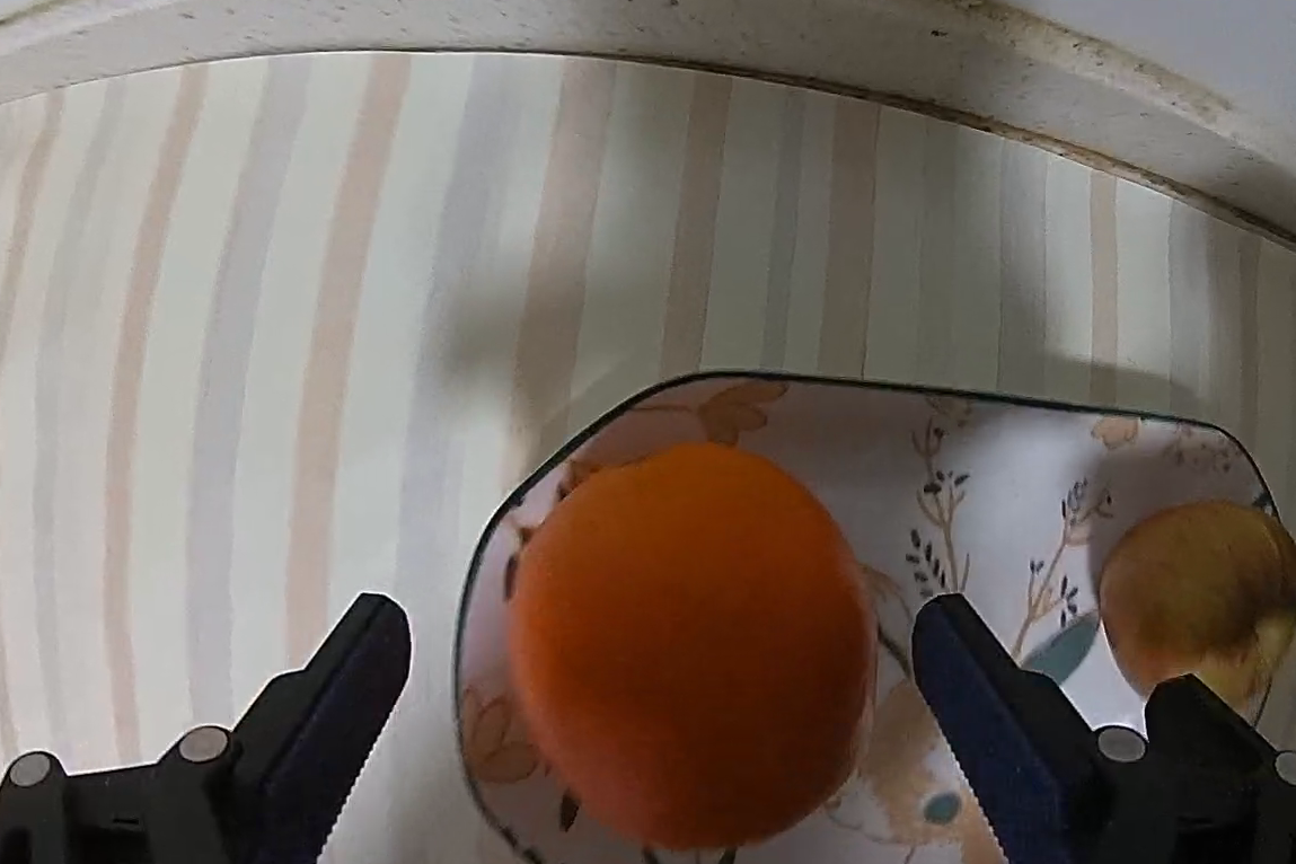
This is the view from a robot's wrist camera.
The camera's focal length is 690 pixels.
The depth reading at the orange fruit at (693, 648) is 4 inches.
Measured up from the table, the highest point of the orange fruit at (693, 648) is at 3 inches.
